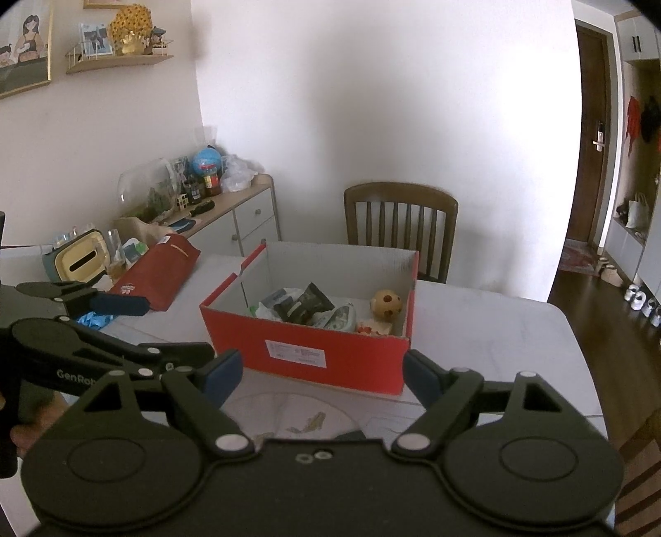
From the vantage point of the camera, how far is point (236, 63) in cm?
105.1

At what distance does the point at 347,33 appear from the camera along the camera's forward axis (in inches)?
34.17

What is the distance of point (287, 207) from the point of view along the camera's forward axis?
1.363 meters

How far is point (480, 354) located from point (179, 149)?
4.382 feet

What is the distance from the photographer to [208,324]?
1.331ft

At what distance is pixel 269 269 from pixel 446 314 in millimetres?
337

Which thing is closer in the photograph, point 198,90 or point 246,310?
point 246,310

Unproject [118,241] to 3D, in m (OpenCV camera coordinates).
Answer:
(-0.535, -0.106, 0.671)

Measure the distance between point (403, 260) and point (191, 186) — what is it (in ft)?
3.262

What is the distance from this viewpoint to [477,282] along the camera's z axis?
4.026 feet

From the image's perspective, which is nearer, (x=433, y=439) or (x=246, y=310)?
(x=433, y=439)

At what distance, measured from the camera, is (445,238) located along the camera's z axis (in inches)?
42.63

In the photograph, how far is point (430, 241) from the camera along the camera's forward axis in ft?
3.765

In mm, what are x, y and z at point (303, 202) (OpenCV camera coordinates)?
(-85, -350, 1320)

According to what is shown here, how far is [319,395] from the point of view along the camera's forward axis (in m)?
0.392

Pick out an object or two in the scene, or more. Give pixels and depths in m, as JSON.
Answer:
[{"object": "cluttered sideboard", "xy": [231, 215], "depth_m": 1.066}, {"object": "dark snack packet", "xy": [307, 308], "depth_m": 0.458}, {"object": "red open shoebox", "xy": [305, 351], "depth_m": 0.373}, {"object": "red box lid", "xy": [159, 274], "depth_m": 0.632}, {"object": "tan spotted round toy", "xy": [387, 303], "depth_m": 0.450}, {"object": "grey-white pouch", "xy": [340, 318], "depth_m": 0.447}]

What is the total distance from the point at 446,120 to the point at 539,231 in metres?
0.575

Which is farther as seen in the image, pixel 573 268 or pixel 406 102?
pixel 573 268
